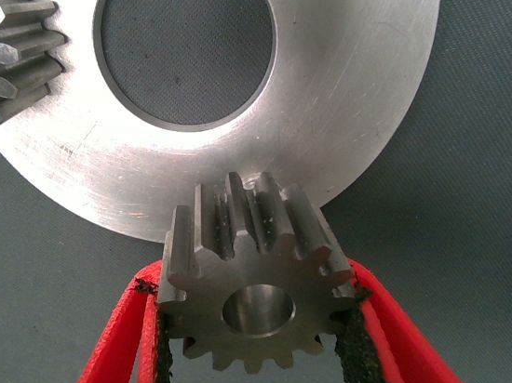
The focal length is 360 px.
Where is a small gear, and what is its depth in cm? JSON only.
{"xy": [256, 276], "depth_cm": 7.1}
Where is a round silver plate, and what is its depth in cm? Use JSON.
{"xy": [356, 16], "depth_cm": 9.7}
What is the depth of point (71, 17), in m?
0.10
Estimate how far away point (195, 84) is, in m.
0.11
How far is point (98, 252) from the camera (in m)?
0.14
